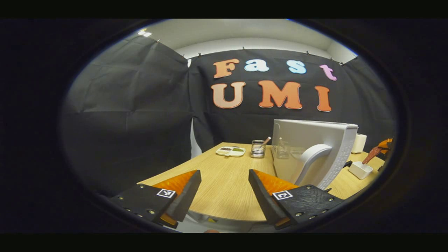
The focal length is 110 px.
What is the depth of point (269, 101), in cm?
87.5
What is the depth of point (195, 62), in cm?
111.3
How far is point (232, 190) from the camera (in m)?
0.305
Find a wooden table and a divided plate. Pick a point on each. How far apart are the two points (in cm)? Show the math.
Wooden table: at (224, 199), depth ≈ 25.6 cm
Divided plate: at (230, 151), depth ≈ 68.8 cm
Offset in the image plane ≈ 7.5 cm
Depth offset = 68.8 - 25.6 = 43.2 cm
Total distance = √(offset in the image plane² + depth offset²) = √(7.5² + 43.2²) = 43.8 cm
